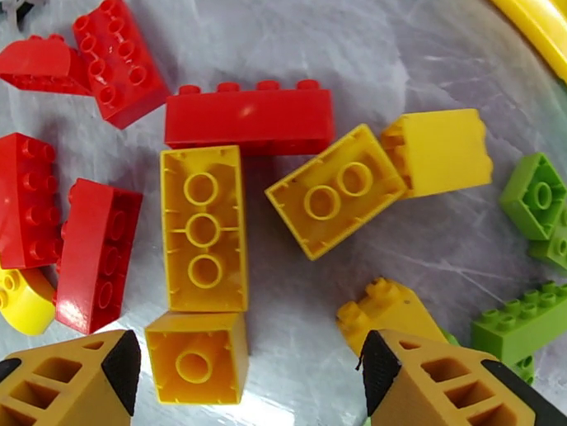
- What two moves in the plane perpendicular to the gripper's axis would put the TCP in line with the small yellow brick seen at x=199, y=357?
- left: 2.0 cm / down: 2.4 cm
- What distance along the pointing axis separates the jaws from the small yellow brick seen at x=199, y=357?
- 1.2 cm
